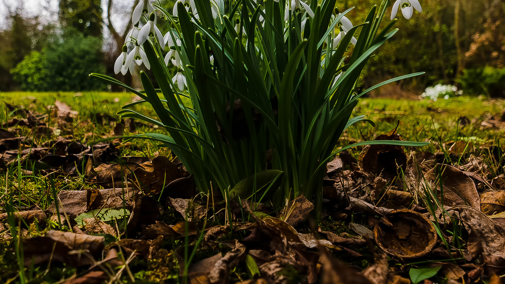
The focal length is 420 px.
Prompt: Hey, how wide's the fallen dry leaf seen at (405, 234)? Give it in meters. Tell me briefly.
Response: Approximately 0.044 metres.

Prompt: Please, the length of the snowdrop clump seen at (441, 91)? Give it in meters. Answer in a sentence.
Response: I make the snowdrop clump seen at (441, 91) about 0.199 metres.

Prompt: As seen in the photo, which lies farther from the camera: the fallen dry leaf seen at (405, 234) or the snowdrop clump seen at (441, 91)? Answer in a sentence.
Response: The snowdrop clump sits farther back.

